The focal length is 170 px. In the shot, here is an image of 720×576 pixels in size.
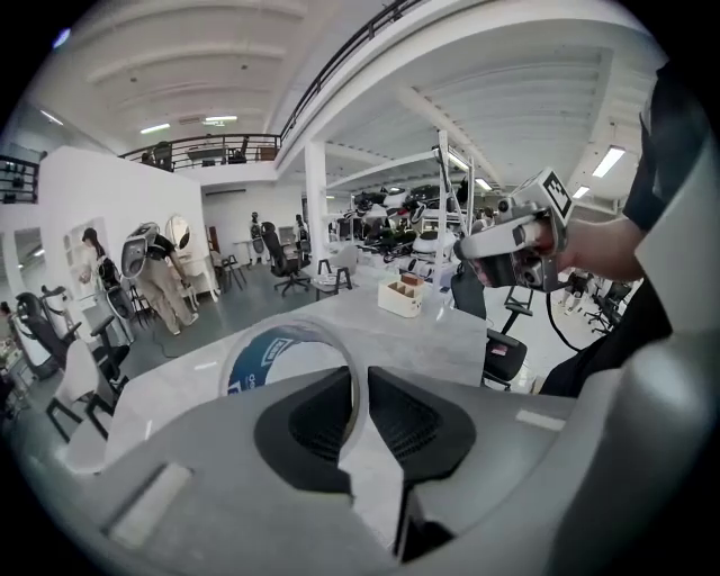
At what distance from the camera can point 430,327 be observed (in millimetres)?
568

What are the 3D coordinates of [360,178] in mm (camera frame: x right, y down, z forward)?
(22, -1211, 1751)

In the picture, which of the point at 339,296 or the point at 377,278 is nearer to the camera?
the point at 339,296

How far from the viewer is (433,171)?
4.557 ft

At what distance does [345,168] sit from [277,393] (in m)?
5.511

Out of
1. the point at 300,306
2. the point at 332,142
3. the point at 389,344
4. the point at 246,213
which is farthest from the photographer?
the point at 246,213

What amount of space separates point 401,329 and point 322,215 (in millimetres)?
2557

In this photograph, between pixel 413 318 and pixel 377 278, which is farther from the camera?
pixel 377 278

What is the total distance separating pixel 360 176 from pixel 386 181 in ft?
1.615

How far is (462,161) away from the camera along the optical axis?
44.57 inches

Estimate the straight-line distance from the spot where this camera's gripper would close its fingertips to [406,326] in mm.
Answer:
512

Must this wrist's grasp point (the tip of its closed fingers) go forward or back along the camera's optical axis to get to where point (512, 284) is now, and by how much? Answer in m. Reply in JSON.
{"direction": "forward", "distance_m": 0.058}

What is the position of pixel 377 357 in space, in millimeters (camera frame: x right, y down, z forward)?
(53, 204, 454)

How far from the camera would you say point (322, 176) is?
2.464 metres

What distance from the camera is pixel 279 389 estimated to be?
0.229ft

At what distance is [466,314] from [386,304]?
0.339 metres

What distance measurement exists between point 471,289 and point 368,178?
159.9 cm

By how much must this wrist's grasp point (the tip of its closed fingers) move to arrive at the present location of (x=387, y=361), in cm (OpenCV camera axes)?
(7.0, 15.6, 32.5)

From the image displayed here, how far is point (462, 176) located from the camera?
1481 millimetres

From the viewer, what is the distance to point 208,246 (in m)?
2.594

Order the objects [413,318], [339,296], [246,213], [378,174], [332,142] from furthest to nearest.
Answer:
1. [246,213]
2. [332,142]
3. [378,174]
4. [339,296]
5. [413,318]

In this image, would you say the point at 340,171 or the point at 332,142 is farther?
the point at 340,171

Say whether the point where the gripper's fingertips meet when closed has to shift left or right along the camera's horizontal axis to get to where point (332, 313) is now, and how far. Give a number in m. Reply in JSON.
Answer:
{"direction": "left", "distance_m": 0.117}

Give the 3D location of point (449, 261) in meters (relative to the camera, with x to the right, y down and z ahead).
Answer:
(0.805, -0.205, 1.397)

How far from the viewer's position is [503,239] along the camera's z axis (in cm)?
13.9

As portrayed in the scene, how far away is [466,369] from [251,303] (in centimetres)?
294.3

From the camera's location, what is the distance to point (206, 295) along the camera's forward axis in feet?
8.998
